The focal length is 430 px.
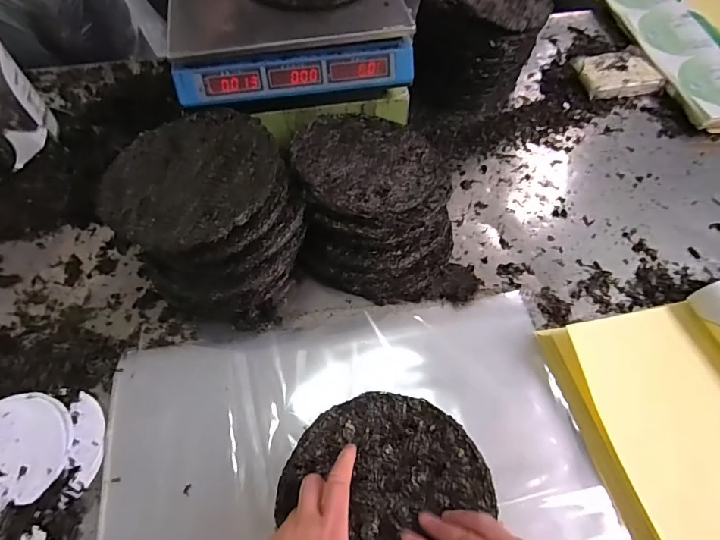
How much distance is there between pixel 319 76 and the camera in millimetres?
618

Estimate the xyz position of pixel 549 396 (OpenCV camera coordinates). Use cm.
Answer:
(22.4, 14.9, 51.1)

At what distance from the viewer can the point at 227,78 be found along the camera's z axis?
60.3 centimetres

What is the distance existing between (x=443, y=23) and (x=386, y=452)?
0.688 metres

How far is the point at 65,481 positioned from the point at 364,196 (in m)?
0.463

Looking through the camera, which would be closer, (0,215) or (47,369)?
(47,369)

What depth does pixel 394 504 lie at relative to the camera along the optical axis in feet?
1.348

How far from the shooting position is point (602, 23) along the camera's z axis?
0.974 m

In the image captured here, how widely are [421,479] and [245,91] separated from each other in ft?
1.773

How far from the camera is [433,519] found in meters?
0.389

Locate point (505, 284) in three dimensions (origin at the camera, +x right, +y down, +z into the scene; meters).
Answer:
(0.203, 0.020, 0.606)

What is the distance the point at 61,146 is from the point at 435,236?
0.641 m

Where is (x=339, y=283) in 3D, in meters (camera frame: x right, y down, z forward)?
(-0.027, 0.018, 0.583)

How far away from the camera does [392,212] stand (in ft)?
1.764

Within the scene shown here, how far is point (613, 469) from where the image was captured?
46.6cm

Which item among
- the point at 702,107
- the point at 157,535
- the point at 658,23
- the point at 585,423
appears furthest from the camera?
the point at 658,23

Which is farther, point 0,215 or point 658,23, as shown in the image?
point 658,23

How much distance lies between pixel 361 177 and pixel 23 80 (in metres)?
0.552

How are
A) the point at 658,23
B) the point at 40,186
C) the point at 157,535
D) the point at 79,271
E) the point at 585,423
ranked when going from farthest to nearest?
the point at 658,23 → the point at 40,186 → the point at 79,271 → the point at 585,423 → the point at 157,535

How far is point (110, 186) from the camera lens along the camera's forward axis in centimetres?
51.6

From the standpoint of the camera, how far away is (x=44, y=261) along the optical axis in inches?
24.57

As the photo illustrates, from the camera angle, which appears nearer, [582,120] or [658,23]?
[582,120]

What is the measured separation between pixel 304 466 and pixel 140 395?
0.753 feet
